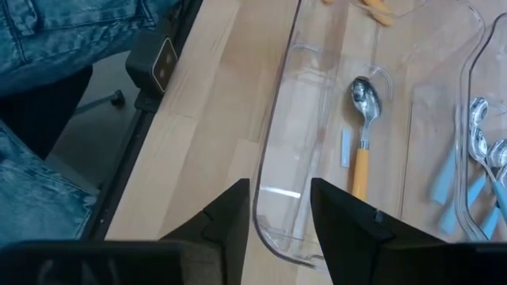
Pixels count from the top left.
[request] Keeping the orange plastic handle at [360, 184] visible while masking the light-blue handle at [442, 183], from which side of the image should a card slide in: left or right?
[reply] Right.
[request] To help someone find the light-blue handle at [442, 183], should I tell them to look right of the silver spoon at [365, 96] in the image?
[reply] Yes.
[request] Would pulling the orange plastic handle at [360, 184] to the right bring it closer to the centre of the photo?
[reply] No.
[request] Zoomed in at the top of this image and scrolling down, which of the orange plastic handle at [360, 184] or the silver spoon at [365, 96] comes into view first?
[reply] The silver spoon.
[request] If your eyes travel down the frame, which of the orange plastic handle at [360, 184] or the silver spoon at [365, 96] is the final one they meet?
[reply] The orange plastic handle.
